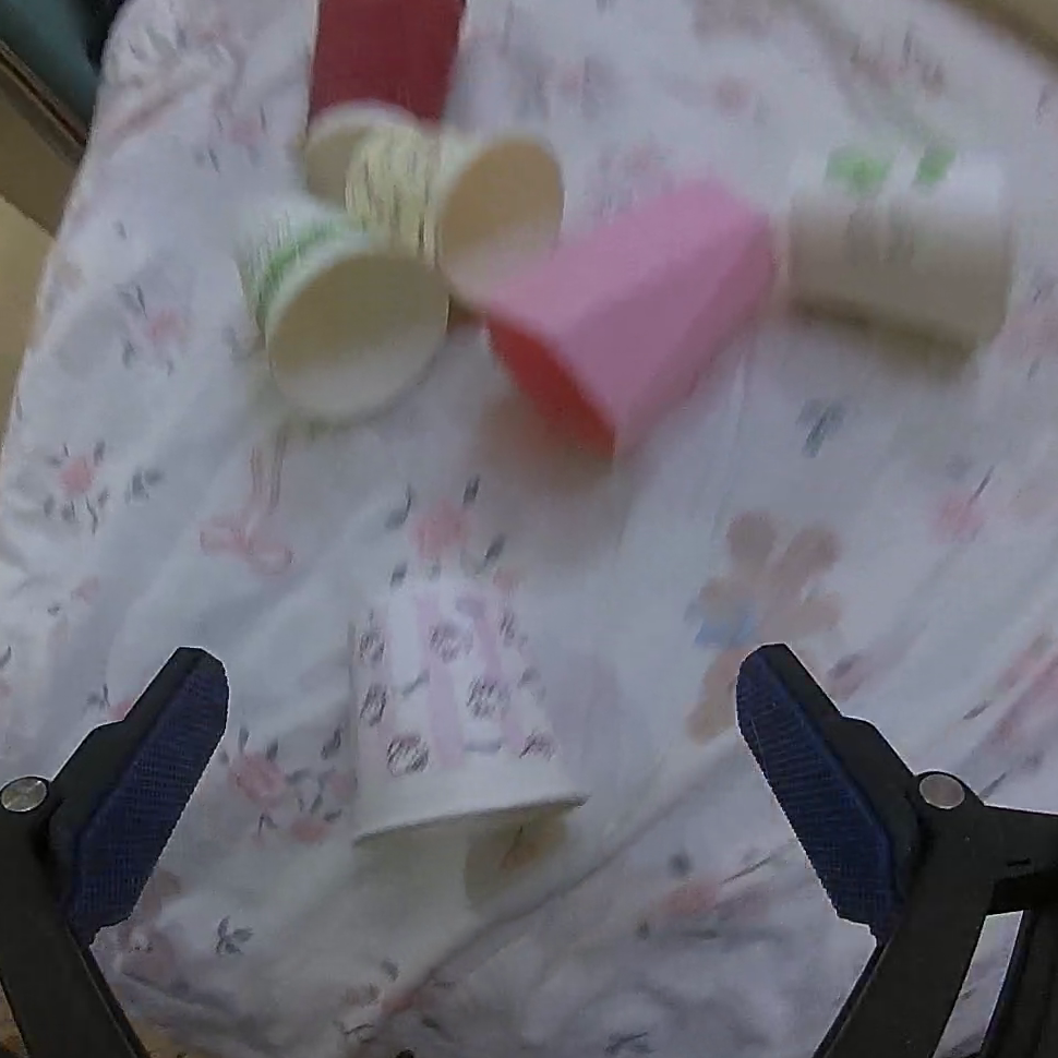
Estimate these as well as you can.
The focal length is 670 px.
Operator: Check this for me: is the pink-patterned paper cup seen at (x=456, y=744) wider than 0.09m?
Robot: no
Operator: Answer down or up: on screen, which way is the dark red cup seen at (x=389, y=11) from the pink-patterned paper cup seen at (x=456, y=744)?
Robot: up
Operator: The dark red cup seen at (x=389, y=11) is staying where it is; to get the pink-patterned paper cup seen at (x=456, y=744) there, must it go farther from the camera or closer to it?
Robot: farther
